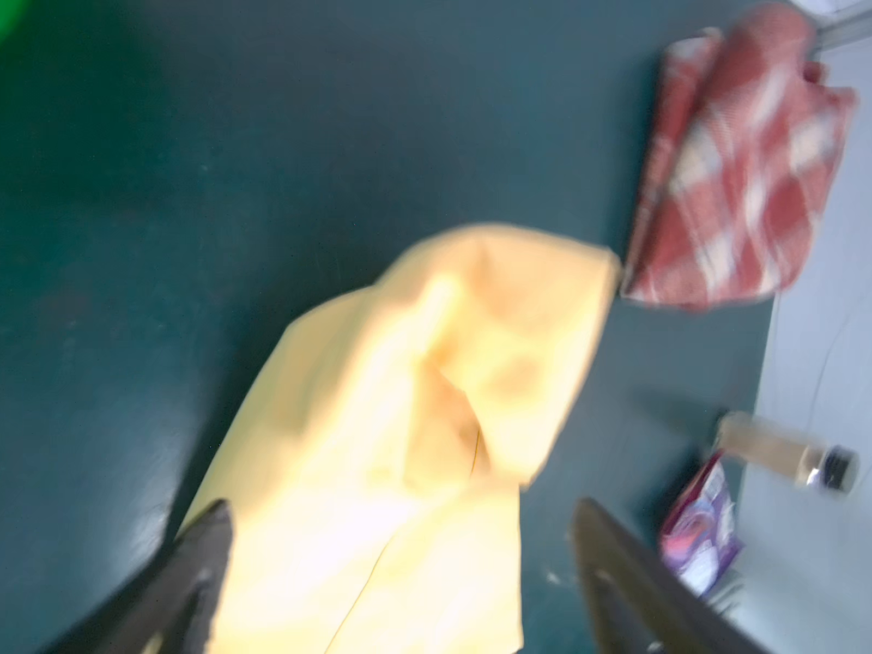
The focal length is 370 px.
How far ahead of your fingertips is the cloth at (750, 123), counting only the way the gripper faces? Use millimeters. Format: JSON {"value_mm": 256}
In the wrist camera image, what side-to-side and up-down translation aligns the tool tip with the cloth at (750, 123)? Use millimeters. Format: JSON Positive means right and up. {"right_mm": 278, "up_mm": 86}
